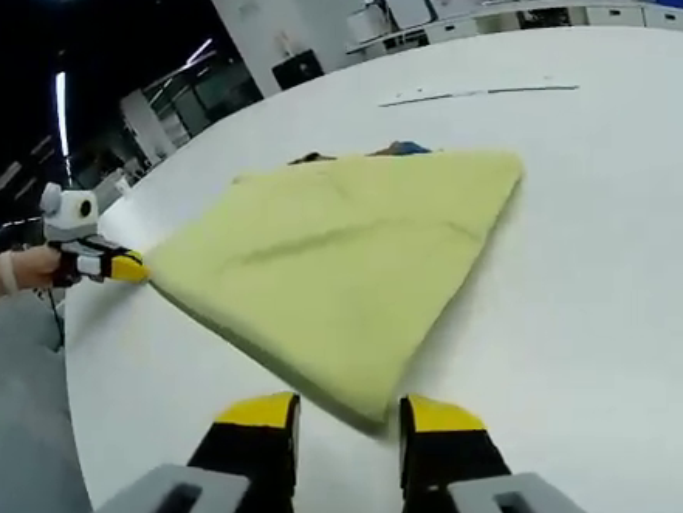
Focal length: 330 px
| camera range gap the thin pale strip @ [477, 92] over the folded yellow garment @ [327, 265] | 0.16 m. |
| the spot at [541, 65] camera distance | 0.35 m. |
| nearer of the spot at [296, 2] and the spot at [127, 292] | The spot at [127, 292]. |
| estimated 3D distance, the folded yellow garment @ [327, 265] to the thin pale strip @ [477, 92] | 0.32 m. |
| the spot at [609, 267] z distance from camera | 0.12 m. |
